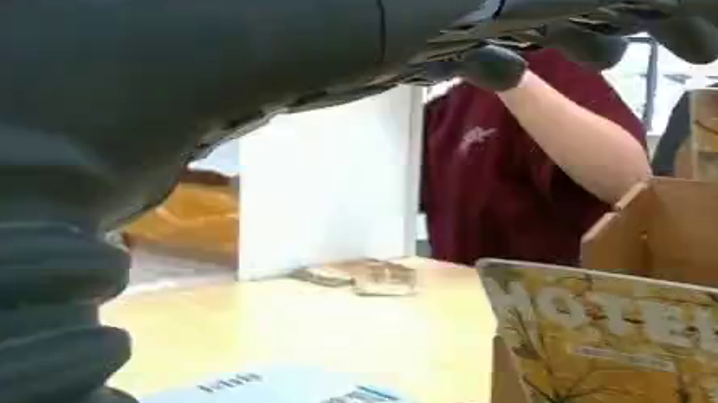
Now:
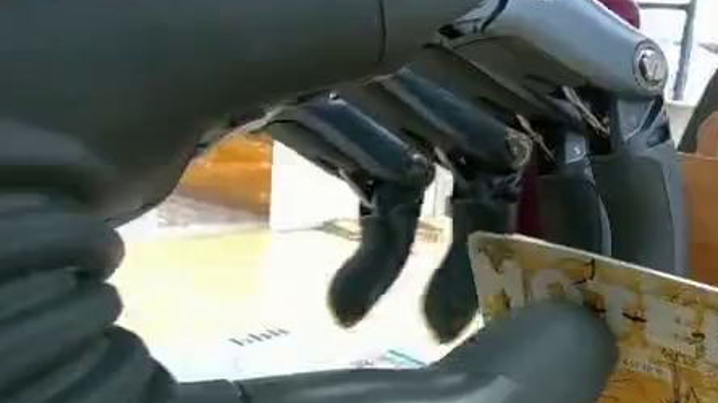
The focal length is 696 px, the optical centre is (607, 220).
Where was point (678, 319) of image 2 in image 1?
[671, 317]
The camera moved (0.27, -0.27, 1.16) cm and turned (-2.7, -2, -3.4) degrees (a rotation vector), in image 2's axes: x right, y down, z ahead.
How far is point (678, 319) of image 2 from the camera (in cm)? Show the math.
In image 1: (671, 317)
Lens distortion: small
With the camera's turn undone = (671, 317) rotated by (2.7, 2, 3.4) degrees = (690, 288)
Parallax in y = 288 - 319 = -31 px
Pixels from centre = 288 - 220 = 68 px
Depth = (focal length * move down - pixels from centre * move ahead) / parallax = (696 * (-0.27) - 68 * 1.16) / (-31) = (-187.92 - 78.88) / (-31) = -266.8 / (-31) = 8.6 cm
